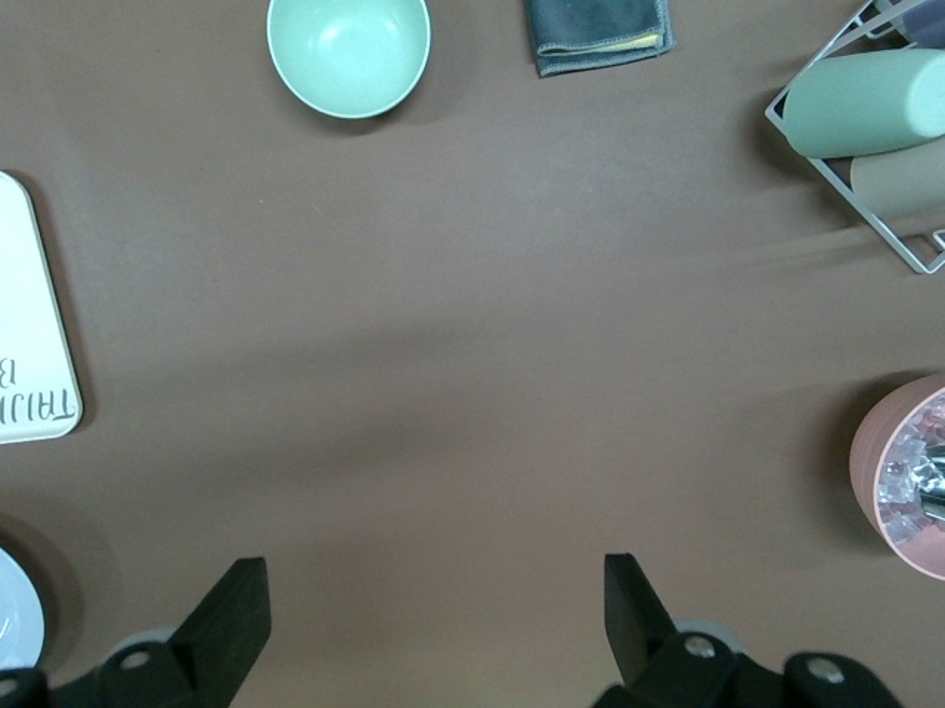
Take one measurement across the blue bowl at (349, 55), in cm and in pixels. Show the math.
Actual span ≈ 13.1 cm
Opposite edges: (273, 59), (425, 59)
Span in pixels = 425 - 273 = 152 px
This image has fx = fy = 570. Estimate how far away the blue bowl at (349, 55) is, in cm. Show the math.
Distance from the camera = focal length * actual span / span in pixels = 570 * 13.1 / 152 = 49.1 cm
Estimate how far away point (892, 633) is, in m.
0.621
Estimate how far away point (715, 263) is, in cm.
55.1
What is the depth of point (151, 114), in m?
0.531
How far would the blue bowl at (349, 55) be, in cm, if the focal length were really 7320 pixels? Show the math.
Distance from the camera = focal length * actual span / span in pixels = 7320 * 13.1 / 152 = 630.9 cm
